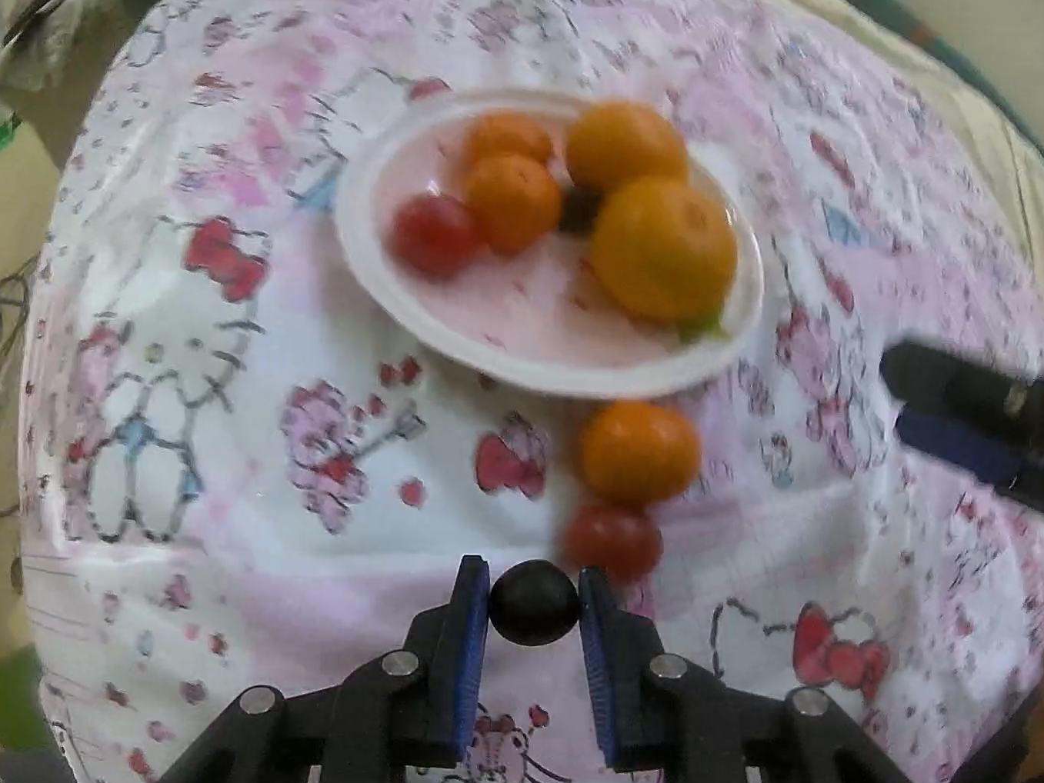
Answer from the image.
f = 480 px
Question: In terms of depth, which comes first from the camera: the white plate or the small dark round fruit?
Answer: the small dark round fruit

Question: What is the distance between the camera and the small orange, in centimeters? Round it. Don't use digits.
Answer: fifteen centimetres

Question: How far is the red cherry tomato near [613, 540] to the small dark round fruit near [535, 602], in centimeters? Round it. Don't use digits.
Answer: five centimetres

